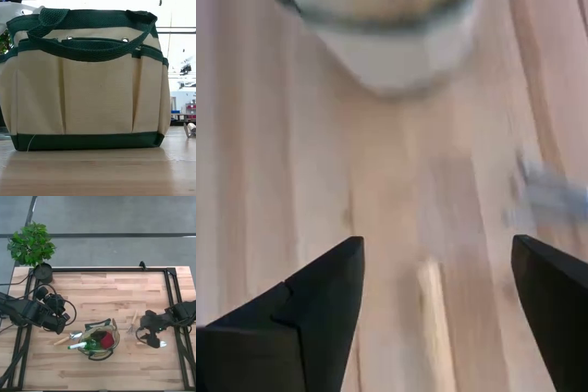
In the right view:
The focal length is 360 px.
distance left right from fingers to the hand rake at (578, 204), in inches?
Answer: right 3.5
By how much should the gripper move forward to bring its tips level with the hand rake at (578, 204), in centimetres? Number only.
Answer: 10.1
